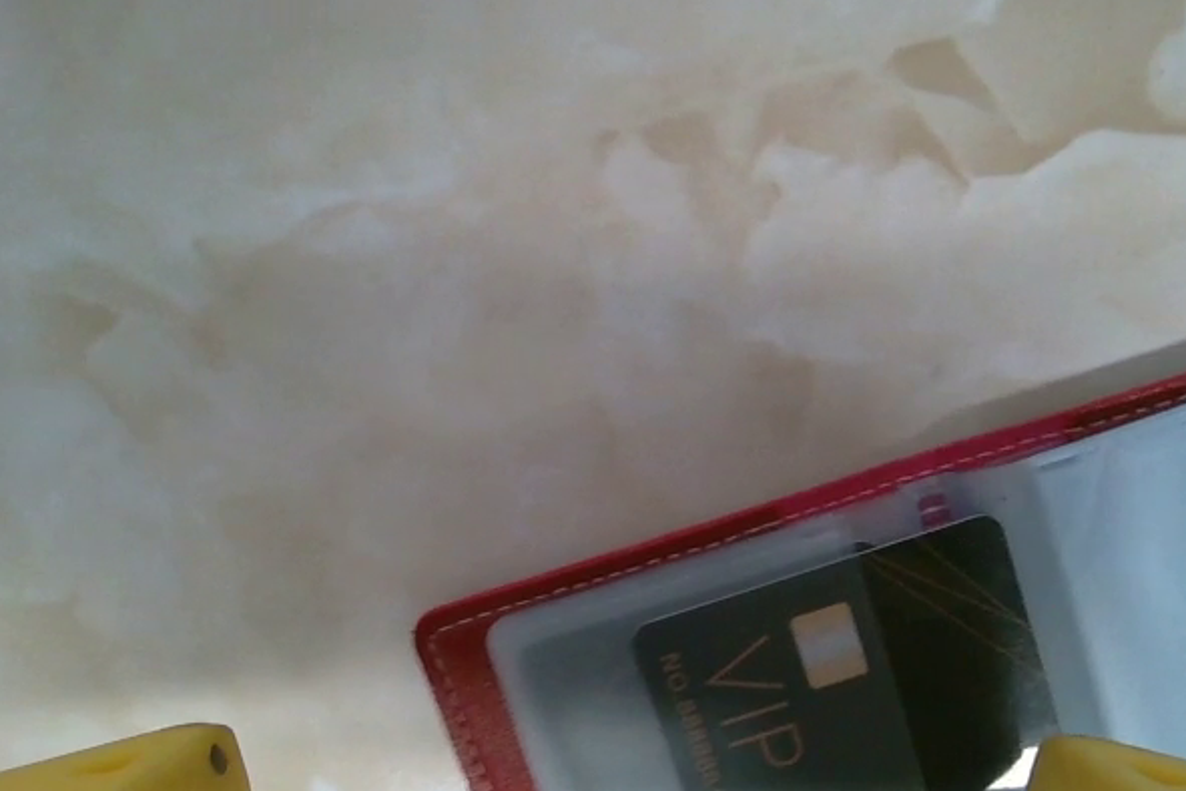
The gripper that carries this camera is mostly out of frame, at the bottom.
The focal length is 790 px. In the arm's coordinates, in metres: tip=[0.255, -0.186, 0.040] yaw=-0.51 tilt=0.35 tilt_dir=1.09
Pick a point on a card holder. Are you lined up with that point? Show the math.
Card holder: pixel (484, 765)
Spot straight below the gripper: (636, 688)
Gap right in the picture ≈ -0.024 m
Gap up in the picture ≈ -0.015 m
Picture right, in the arm's axes = (cos(yaw), sin(yaw)) = (cos(-0.51), sin(-0.51)) = (0.873, -0.488)
Picture up, in the arm's axes = (-sin(yaw), cos(yaw)) = (0.488, 0.873)
Move = gap right · picture right + gap up · picture up = -0.024 · (0.873, -0.488) + (-0.015) · (0.488, 0.873) = (-0.028, -0.001) m
Goal = tip + move = (0.255, -0.186) + (-0.028, -0.001) = (0.227, -0.187) m
Length of the move = √((-0.028)² + (-0.001)²) = 0.028 m
Lined up (within 0.02 m)? 0.028 ≥ 0.02, so no
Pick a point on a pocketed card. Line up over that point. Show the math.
Pocketed card: pixel (803, 739)
Spot straight below the gripper: (636, 688)
Gap right in the picture ≈ 0.025 m
Gap up in the picture ≈ -0.006 m
Picture right, in the arm's axes = (cos(yaw), sin(yaw)) = (cos(-0.51), sin(-0.51)) = (0.873, -0.488)
Picture up, in the arm's axes = (-sin(yaw), cos(yaw)) = (0.488, 0.873)
Move = gap right · picture right + gap up · picture up = 0.025 · (0.873, -0.488) + (-0.006) · (0.488, 0.873) = (0.019, -0.017) m
Goal = tip + move = (0.255, -0.186) + (0.019, -0.017) = (0.274, -0.203) m
Length of the move = √(0.019² + (-0.017)²) = 0.025 m
Lined up already (within 0.02 m)? 0.025 ≥ 0.02, so no
